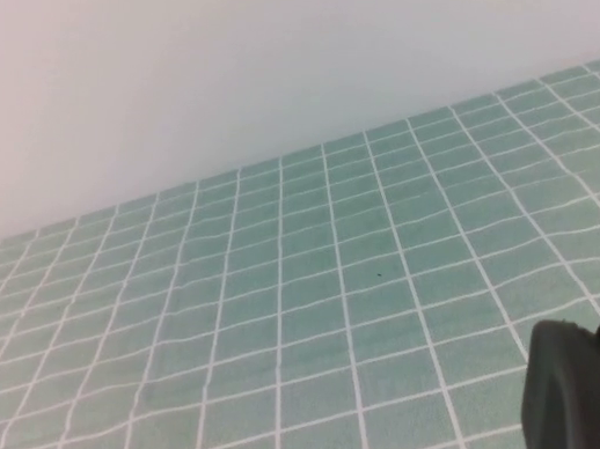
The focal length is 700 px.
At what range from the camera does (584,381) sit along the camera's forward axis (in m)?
0.090

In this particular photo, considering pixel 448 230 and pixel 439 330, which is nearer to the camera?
pixel 439 330

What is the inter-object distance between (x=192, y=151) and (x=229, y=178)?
5.1 centimetres

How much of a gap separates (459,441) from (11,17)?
59.1 cm

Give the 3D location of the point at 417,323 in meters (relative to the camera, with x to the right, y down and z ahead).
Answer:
(0.075, 0.063, 0.446)

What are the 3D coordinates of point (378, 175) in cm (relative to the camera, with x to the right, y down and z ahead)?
(7.5, -4.7, 66.9)

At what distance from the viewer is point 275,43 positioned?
726 mm

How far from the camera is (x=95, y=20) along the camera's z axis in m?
0.703

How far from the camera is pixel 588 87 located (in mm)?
693

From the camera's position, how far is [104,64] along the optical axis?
28.66 inches

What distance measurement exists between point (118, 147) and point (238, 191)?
0.479 ft

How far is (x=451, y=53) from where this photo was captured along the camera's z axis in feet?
2.435

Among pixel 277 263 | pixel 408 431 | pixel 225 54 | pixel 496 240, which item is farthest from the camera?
pixel 225 54

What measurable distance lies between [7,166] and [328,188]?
0.367 meters

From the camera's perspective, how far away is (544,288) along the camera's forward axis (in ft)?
1.426

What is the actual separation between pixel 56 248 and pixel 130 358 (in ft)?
0.941

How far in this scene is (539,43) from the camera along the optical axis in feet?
2.433

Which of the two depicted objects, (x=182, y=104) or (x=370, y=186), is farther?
(x=182, y=104)

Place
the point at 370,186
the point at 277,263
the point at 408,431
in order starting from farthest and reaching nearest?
the point at 370,186 → the point at 277,263 → the point at 408,431

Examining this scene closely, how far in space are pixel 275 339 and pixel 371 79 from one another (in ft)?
1.219

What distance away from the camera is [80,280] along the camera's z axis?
667 mm

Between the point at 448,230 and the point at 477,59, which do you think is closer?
the point at 448,230

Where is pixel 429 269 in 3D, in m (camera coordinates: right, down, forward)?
(0.092, 0.032, 0.497)
